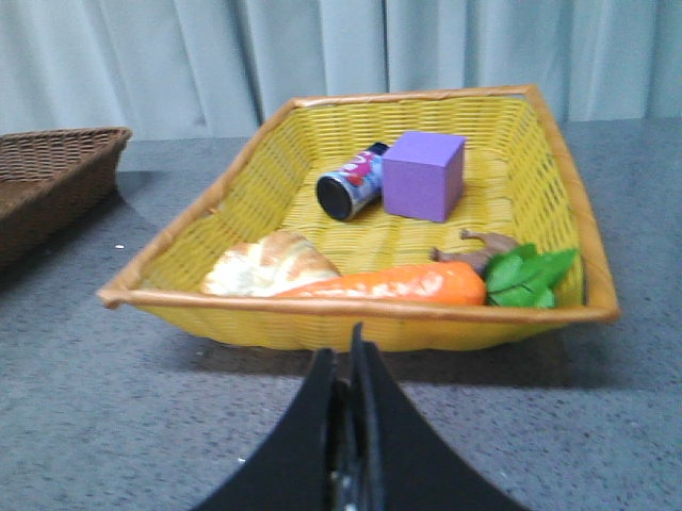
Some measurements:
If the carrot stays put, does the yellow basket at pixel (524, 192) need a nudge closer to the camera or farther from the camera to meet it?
closer

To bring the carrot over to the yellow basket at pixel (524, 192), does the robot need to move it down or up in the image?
up

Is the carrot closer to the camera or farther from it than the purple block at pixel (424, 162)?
closer

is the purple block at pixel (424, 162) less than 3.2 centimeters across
no

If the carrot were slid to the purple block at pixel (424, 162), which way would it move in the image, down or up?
up

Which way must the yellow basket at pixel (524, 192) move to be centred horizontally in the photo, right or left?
left

